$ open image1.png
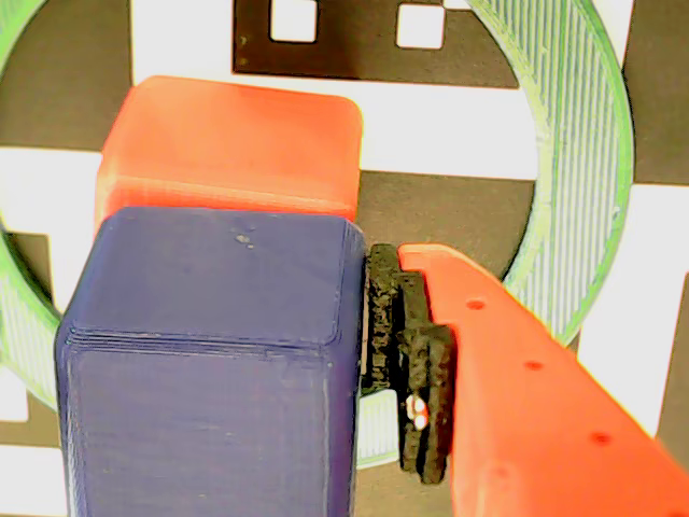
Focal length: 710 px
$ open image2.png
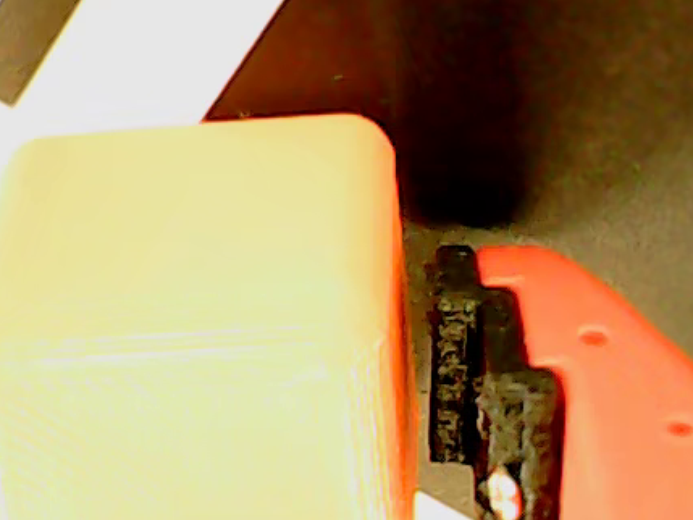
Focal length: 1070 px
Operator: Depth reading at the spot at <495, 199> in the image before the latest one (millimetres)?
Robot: It's about 214 mm away.
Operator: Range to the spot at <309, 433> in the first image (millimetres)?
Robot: 113 mm or so.
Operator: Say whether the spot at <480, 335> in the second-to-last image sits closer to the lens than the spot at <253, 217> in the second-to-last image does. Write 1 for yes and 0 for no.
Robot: 1
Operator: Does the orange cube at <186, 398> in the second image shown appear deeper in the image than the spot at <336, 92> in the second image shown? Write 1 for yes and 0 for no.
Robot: 0
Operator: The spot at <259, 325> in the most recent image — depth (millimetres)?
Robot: 102 mm or so.
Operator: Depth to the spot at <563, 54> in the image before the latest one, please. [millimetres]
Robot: 195 mm from the camera.
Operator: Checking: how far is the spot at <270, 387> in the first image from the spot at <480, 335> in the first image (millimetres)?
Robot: Best guess: 34 mm.
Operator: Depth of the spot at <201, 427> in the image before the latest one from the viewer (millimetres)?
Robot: Roughly 112 mm from the viewpoint.
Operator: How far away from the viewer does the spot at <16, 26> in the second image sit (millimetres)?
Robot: Estimated at 141 mm.
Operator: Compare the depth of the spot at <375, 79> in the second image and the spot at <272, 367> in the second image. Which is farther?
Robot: The more distant is the spot at <375, 79> in the second image.
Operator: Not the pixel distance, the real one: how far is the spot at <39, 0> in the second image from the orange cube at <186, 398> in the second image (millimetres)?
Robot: roughly 64 mm
